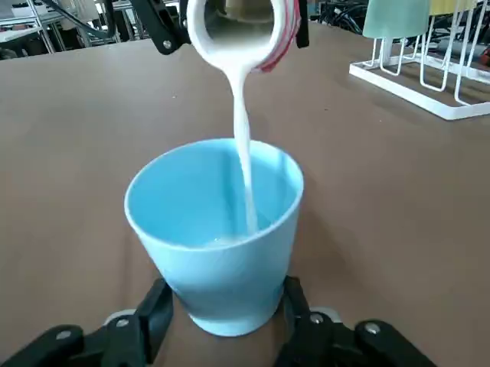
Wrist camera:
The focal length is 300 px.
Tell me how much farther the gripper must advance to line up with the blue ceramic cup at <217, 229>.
3 cm.

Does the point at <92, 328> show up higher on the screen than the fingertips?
No.

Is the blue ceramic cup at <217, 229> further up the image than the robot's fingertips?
Yes.

